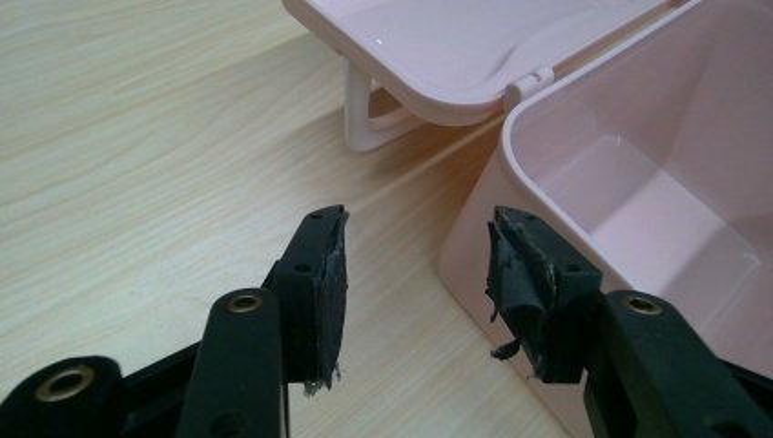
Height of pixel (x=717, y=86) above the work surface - 7.2 centimetres.
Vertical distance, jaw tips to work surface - 13.0 centimetres.
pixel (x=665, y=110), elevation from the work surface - 4.1 centimetres.
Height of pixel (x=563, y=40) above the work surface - 10.7 centimetres.
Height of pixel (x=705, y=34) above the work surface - 9.6 centimetres.
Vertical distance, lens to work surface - 23.3 centimetres.
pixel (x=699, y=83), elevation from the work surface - 6.7 centimetres.
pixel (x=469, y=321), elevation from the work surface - 0.0 centimetres.
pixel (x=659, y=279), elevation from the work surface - 0.0 centimetres.
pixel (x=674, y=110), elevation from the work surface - 4.4 centimetres.
